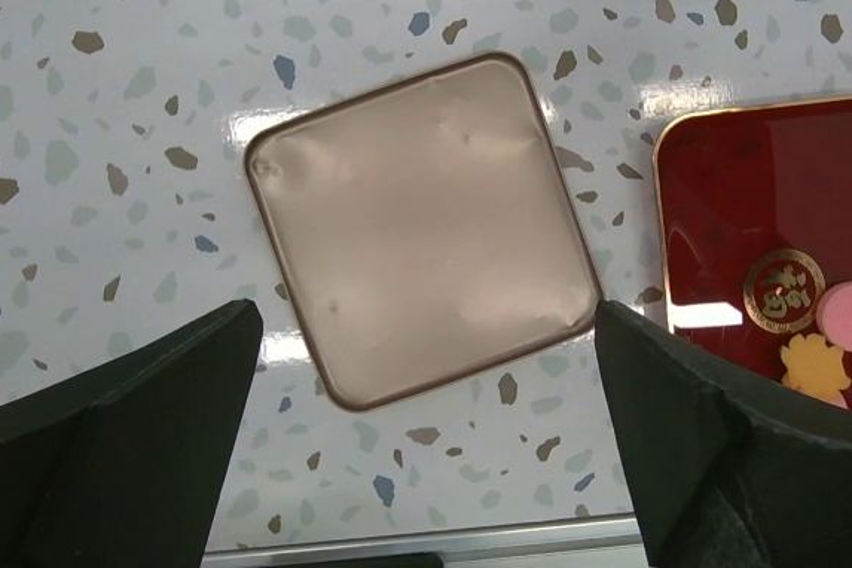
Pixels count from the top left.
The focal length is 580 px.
Which way, right or left in the camera view, would the lid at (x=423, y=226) need to slide to close the horizontal gap with the gold emblem? Right.
If this photo were printed on thin paper and held up to a light, would the gold emblem look to the left or right of the lid when seen from the back? Left.
Sliding the camera sideways to get the red tray at (x=790, y=197) out of the shot quickest, which way should it move, left or right? Left.
